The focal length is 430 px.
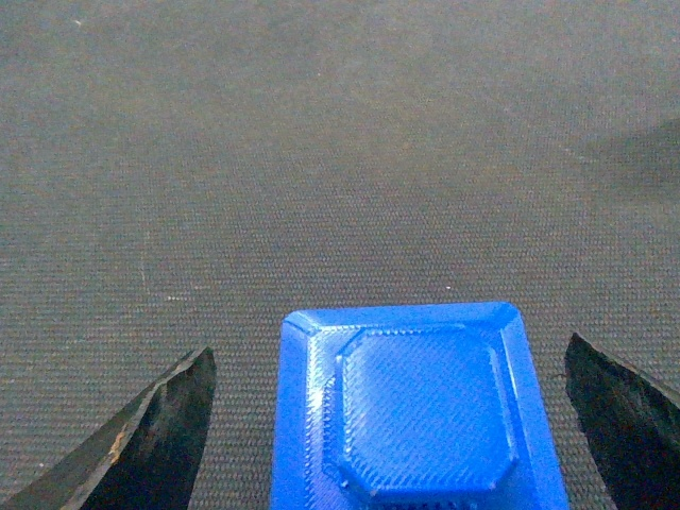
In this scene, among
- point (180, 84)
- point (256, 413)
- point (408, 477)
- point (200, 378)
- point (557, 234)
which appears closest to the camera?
point (408, 477)

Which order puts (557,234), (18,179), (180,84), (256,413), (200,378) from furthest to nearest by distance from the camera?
(180,84), (18,179), (557,234), (256,413), (200,378)

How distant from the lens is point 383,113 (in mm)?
219

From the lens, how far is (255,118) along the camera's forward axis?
0.730 feet

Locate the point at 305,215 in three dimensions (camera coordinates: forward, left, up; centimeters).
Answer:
(18.4, 1.9, 2.2)

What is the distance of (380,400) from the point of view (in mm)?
72

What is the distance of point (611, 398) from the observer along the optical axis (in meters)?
0.09

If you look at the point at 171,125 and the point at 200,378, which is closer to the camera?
the point at 200,378

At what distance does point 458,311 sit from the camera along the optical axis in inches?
3.21

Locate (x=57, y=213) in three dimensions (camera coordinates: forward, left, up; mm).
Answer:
(193, 131, 24)

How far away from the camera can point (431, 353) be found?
0.08 meters

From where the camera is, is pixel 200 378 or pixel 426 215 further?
pixel 426 215

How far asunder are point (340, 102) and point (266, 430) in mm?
166

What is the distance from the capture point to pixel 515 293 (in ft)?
0.52

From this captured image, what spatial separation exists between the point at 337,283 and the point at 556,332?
0.08 meters

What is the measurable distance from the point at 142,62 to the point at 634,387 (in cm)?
29.2

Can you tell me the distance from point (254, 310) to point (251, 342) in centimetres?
1.3

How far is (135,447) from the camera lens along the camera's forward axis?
0.228 feet

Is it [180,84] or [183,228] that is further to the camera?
[180,84]

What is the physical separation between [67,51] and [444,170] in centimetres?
25.2

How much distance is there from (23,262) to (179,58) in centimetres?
15.2

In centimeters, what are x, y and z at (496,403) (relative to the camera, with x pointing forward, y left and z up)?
(7.2, -2.5, -2.3)

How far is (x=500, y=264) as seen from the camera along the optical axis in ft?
0.54
